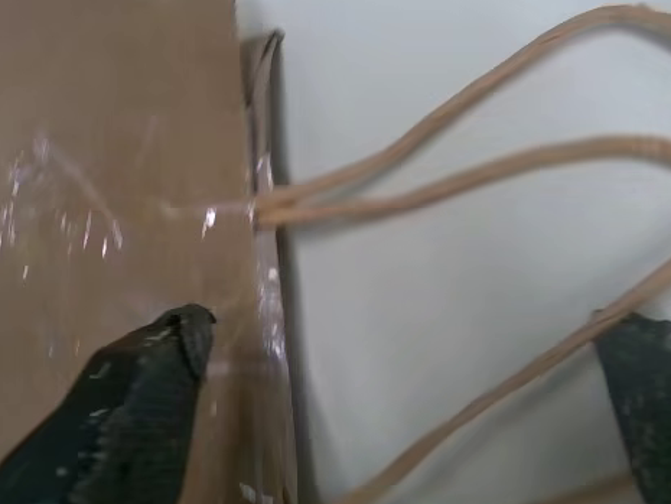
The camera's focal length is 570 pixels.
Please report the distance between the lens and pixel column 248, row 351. 118 mm.
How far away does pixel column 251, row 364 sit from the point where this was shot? 117 mm.
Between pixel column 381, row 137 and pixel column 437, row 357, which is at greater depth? Pixel column 381, row 137.
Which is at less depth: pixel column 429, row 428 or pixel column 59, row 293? Pixel column 429, row 428.
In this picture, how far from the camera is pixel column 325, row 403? 116 mm.
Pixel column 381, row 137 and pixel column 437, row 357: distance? 53 mm.
